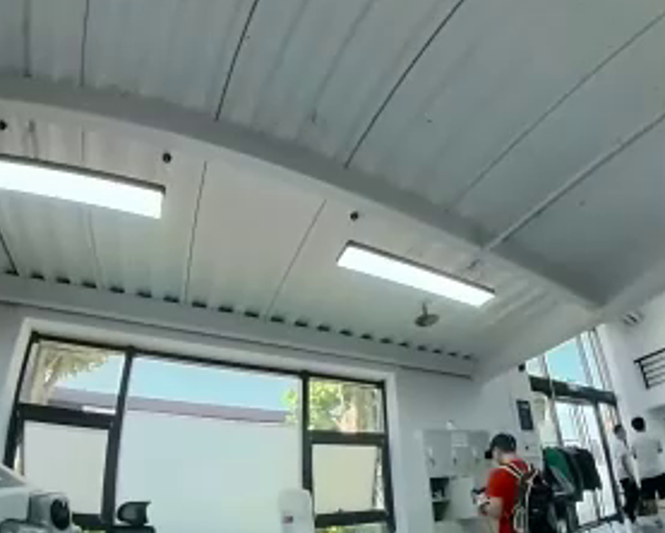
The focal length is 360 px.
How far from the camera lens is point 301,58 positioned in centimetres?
173.1

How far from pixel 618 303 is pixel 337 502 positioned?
345.8 cm

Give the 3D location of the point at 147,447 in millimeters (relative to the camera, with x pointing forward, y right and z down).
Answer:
(2948, -1714, 1456)

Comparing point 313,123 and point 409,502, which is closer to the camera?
point 313,123

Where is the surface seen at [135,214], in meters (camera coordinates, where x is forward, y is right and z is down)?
(2.499, -1.305, -0.380)

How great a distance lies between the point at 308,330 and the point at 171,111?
7.686 ft

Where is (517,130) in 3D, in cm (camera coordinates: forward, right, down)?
(187.3, 96.1, -80.6)

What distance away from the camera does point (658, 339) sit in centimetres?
375.9

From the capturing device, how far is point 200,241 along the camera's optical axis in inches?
107.06

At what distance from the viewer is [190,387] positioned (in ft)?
11.157

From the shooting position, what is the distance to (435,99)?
71.60 inches

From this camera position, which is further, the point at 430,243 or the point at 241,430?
the point at 241,430

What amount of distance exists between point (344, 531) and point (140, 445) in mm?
2132

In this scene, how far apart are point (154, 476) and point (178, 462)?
0.803 ft

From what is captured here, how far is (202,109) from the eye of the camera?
6.375 feet

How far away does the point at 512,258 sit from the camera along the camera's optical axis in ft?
8.140

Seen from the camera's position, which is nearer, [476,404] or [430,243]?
[430,243]

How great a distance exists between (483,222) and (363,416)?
2537 millimetres

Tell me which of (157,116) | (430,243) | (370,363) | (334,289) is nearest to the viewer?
(157,116)

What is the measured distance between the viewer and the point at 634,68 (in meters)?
1.425

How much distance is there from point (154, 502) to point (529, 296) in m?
3.876

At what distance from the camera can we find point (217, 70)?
1.787 meters

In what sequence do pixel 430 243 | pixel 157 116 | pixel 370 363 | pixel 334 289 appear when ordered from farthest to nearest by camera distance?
pixel 370 363 > pixel 334 289 > pixel 430 243 > pixel 157 116
